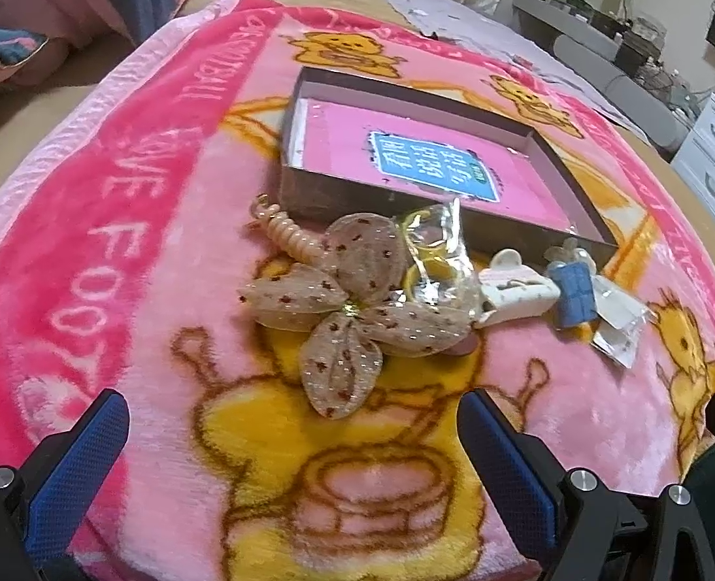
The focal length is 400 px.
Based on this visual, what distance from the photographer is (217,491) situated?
0.164m

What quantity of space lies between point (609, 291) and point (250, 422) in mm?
289

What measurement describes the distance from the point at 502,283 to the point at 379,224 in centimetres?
9.8

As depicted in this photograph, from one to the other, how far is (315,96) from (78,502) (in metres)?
0.439

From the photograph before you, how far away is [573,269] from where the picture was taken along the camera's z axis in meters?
0.261

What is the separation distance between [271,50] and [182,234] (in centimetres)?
40.8

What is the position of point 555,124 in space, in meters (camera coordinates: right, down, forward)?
(0.377, -0.296, 0.634)

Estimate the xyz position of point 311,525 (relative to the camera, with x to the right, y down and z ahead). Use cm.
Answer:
(-1.8, 11.1, 16.7)

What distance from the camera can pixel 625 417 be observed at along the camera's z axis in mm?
242

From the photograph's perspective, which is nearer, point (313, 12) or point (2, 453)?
point (2, 453)

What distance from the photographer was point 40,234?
0.668 feet

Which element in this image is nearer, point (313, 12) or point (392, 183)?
point (392, 183)

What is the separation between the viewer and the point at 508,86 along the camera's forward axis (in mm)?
699

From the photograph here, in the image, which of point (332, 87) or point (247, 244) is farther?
point (332, 87)

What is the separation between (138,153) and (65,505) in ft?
0.986

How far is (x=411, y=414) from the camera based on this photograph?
20.1cm

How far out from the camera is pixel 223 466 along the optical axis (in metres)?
0.167

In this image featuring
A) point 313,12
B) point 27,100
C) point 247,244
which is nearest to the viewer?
point 247,244

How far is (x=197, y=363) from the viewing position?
185 millimetres

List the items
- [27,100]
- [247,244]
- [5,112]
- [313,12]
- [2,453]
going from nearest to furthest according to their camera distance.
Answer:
[2,453]
[247,244]
[5,112]
[27,100]
[313,12]

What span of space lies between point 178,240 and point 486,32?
143.7 centimetres

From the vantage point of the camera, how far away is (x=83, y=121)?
0.292 m

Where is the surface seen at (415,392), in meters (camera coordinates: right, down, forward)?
(0.032, 0.053, 0.208)
